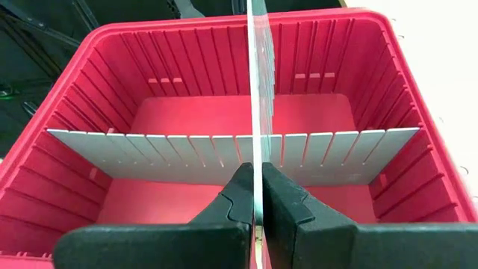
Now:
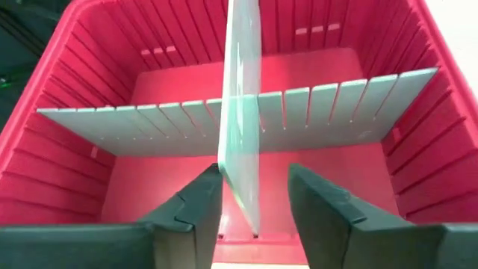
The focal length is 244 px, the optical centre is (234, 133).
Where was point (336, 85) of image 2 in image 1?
[331, 133]
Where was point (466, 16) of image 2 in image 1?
[443, 78]
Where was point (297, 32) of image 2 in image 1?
[296, 76]
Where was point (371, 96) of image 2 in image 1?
[362, 144]
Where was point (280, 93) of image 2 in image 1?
[280, 135]
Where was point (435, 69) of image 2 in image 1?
[417, 128]
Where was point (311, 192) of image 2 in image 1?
on the gripper
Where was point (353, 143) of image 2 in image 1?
[343, 184]
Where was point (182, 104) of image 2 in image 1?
[189, 136]
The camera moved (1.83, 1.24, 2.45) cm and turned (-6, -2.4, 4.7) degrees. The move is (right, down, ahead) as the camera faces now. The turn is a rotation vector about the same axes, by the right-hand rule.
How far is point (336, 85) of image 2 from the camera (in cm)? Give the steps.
Match in image 1: (331, 133)
Lens distortion: small
Without the rotation = (331, 133) rotated by (6, 2.4, -4.7) degrees = (342, 99)
Disparity in y = 99 − 85 = 14 px
Pixels from centre = 99 − 133 = -34 px
Depth = (focal length × move down − pixels from centre × move ahead) ÷ disparity = (244 × 1.24 − (-34) × 2.45) ÷ 14 = (302.56 − (-83.3)) ÷ 14 = 385.86 ÷ 14 = 27.6 cm
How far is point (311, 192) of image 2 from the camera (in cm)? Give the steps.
Match in image 1: it moves with the camera, so can't triangulate
Estimated depth ≈ 7.8 cm
